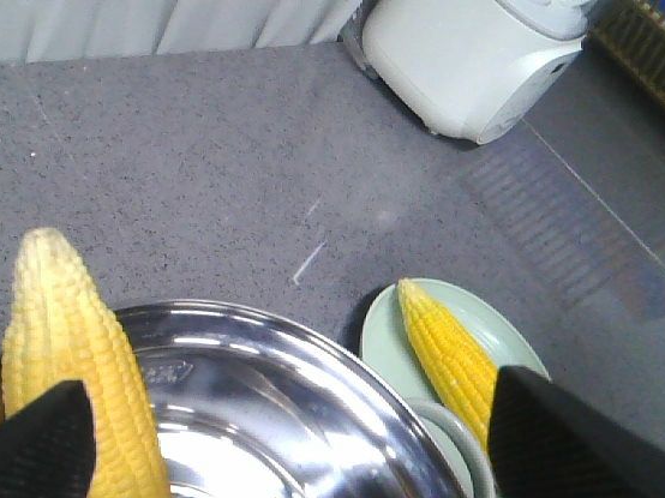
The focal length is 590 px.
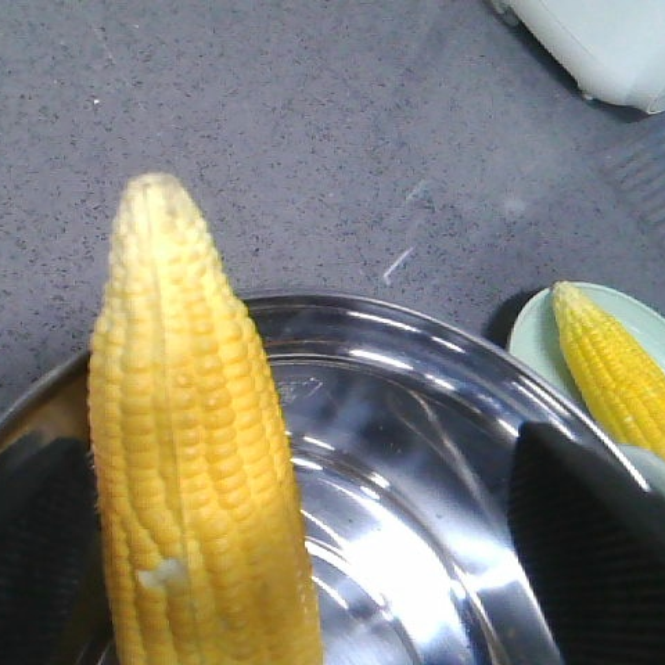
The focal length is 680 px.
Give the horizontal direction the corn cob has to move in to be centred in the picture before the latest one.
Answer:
left
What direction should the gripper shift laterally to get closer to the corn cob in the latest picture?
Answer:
left
